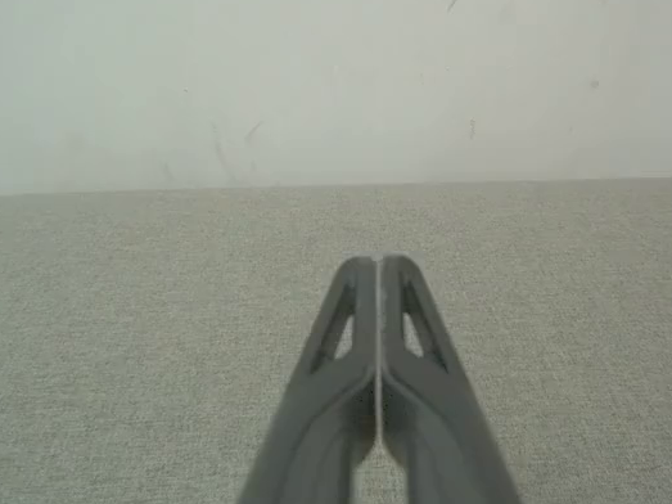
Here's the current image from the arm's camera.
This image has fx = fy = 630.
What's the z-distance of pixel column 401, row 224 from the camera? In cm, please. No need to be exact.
43
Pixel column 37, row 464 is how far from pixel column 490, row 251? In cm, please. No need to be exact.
26
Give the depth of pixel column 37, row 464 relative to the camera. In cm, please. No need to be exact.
29
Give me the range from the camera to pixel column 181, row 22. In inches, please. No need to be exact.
24
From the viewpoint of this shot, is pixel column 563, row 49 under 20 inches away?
no
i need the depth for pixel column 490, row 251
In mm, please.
387
